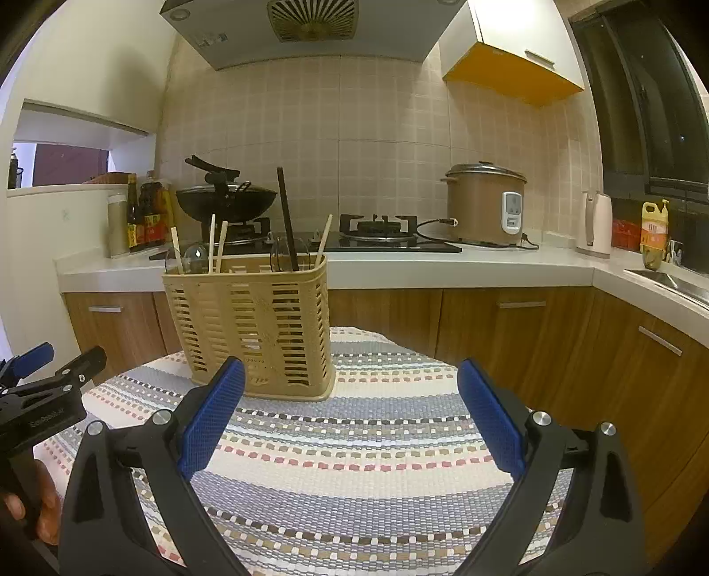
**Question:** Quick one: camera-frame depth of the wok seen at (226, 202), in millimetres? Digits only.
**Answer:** 603

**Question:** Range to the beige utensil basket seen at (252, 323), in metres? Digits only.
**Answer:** 0.251

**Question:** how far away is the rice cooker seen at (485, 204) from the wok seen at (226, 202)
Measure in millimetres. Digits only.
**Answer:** 703

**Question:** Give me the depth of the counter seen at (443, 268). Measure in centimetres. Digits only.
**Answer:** 47.1

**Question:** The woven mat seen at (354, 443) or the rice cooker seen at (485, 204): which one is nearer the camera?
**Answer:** woven mat

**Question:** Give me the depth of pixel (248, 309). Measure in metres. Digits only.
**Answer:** 0.246

